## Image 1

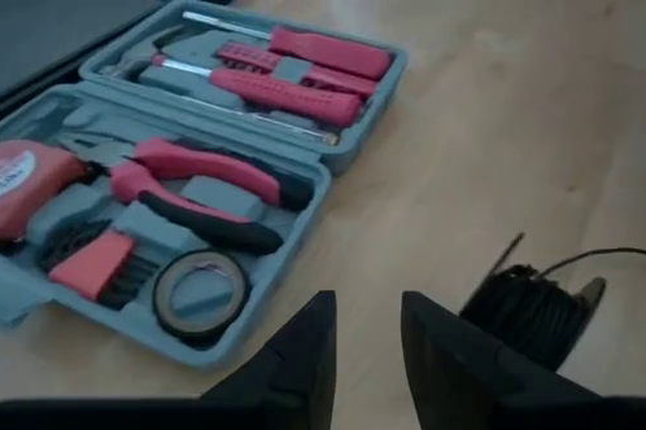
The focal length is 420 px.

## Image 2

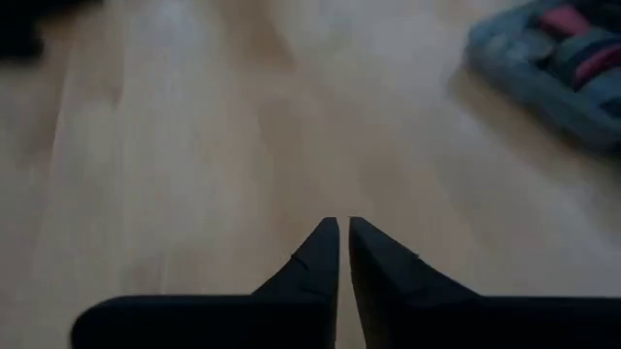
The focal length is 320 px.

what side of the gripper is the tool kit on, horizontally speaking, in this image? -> right
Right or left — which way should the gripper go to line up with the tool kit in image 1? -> left
